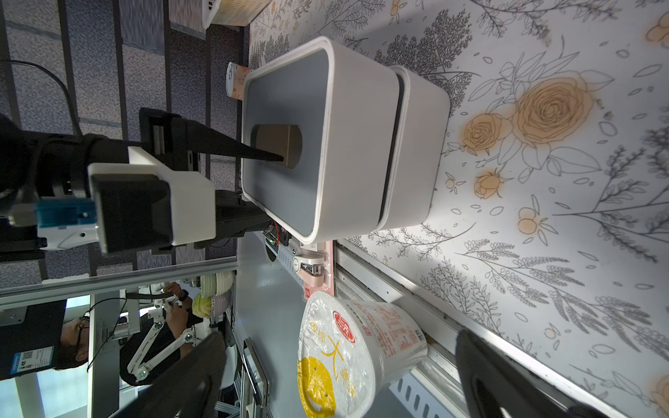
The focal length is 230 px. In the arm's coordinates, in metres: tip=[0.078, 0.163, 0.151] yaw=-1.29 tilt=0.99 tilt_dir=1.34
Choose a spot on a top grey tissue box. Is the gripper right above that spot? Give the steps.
Top grey tissue box: at (358, 144)
Where the gripper would land: (490, 276)
Gap right in the image ≈ -0.041 m
Gap up in the image ≈ 0.088 m
Image right, in the arm's axes = (cos(yaw), sin(yaw)) = (cos(-1.29), sin(-1.29)) = (0.277, -0.961)
Image up, in the arm's axes = (-sin(yaw), cos(yaw)) = (0.961, 0.277)
Move = gap right × image right + gap up × image up = -0.041 × (0.277, -0.961) + 0.088 × (0.961, 0.277) = (0.073, 0.064) m
Target = tip + move = (0.078, 0.163) + (0.073, 0.064) = (0.151, 0.227) m
Distance to move = √(0.073² + 0.064²) = 0.097 m
Lined up (within 0.02 m)? 0.097 ≥ 0.02, so no
